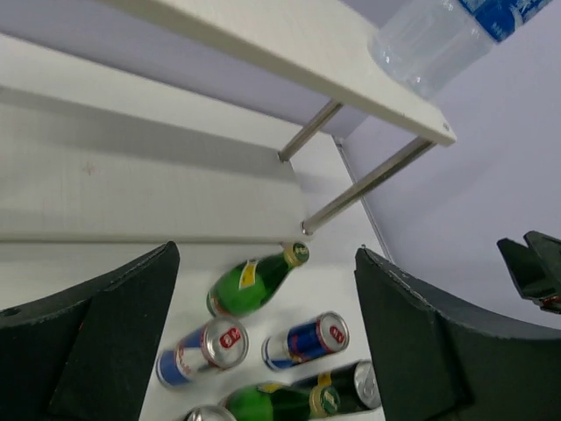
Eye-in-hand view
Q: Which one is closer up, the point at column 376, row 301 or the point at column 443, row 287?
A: point at column 376, row 301
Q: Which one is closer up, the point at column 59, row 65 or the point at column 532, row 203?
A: point at column 59, row 65
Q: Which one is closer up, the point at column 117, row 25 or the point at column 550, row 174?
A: point at column 117, row 25
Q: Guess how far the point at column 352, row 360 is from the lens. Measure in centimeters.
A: 61.6
